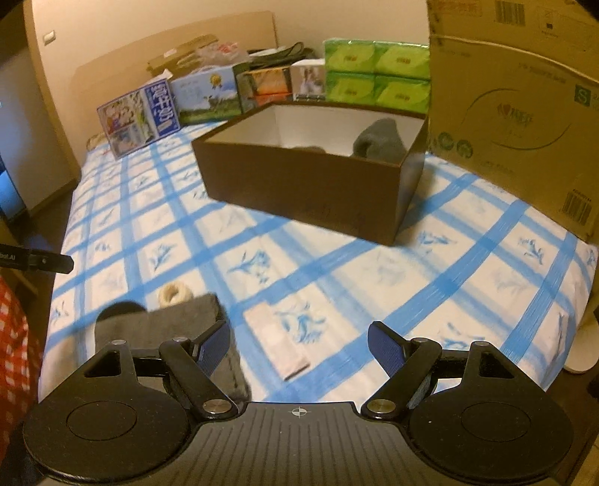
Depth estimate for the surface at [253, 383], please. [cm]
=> Estimated at 25 cm.
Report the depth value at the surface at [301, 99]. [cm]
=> 70 cm.
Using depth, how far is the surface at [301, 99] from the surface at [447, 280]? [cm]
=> Around 65 cm.
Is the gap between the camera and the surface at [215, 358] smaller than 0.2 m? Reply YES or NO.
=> YES
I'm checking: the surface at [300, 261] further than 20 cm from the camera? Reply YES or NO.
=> YES
